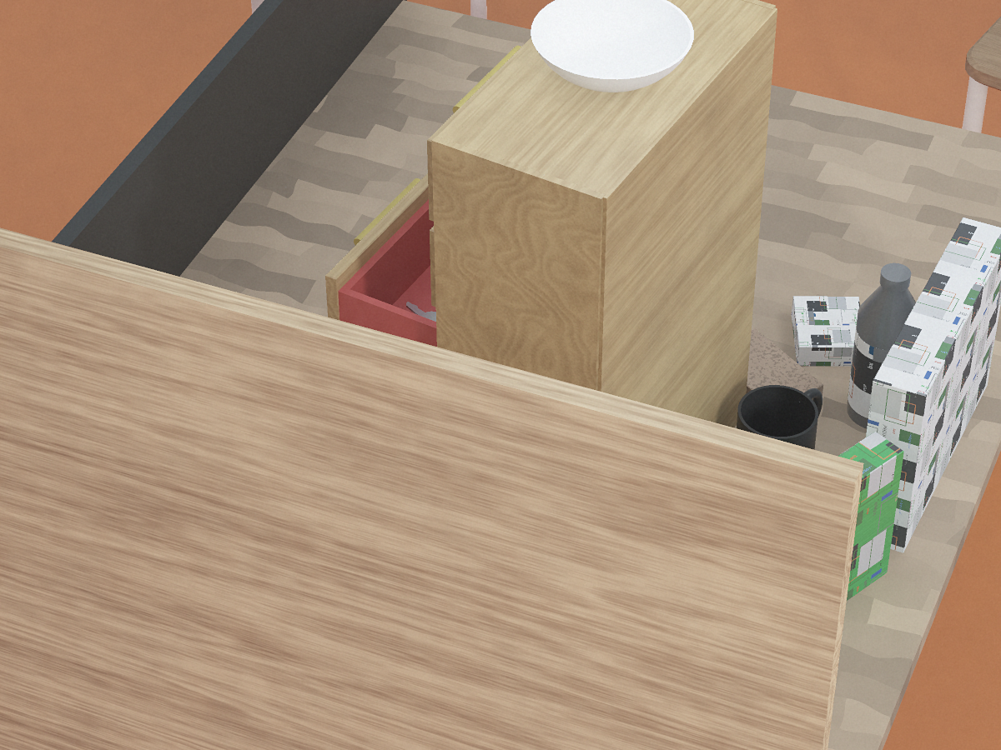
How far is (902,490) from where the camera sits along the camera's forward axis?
2.448 meters

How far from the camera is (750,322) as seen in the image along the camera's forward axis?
8.416 feet

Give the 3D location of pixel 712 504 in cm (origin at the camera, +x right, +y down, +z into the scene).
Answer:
(14.9, 9.1, 178.4)

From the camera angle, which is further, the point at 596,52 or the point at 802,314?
the point at 802,314

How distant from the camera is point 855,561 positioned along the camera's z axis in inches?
95.28

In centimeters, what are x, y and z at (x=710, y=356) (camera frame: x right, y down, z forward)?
(20.5, -1.8, 248.8)

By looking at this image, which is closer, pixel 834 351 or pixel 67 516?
pixel 67 516

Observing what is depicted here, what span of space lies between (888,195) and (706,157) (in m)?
0.698

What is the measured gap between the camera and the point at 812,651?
1.838 metres

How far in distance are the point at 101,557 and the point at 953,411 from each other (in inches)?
35.25

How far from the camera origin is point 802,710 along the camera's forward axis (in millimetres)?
1882

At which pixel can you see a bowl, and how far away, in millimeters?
(612, 42), 2274 millimeters

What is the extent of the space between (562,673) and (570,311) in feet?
1.229

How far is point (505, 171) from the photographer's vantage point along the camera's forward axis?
2.146m

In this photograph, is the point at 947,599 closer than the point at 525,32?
No

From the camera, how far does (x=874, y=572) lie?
2461 mm

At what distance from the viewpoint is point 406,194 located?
96.60 inches

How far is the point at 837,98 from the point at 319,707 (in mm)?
2467
